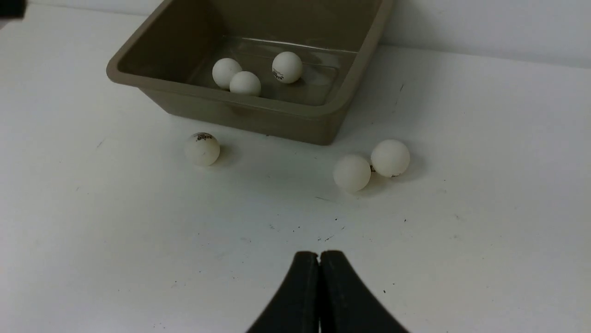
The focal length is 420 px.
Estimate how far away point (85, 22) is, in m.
0.765
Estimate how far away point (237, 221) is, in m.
0.458
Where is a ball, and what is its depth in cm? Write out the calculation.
Position in the image: (288, 66)
Opposite edges: (287, 51), (287, 83)
Size in the image = 83 - 51 = 32 px
Real size: about 4.0 cm
Depth = focal length * real size / size in the image = 420 * 4.0 / 32 = 52.5 cm
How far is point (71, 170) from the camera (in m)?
0.548
